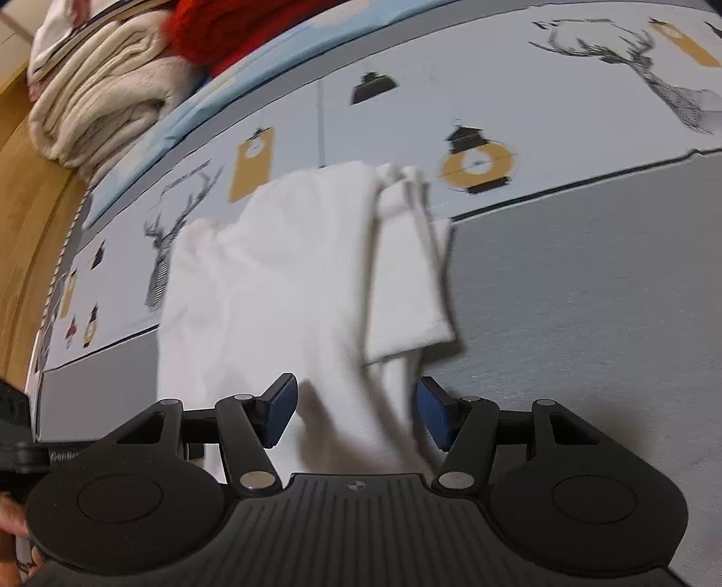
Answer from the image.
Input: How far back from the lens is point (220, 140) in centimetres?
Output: 45.4
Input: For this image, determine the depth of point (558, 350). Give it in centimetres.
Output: 17.0
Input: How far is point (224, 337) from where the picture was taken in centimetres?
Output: 20.2
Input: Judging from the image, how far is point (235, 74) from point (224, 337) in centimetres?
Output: 59.5
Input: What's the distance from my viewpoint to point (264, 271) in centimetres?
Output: 20.9
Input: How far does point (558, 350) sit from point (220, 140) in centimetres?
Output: 51.7
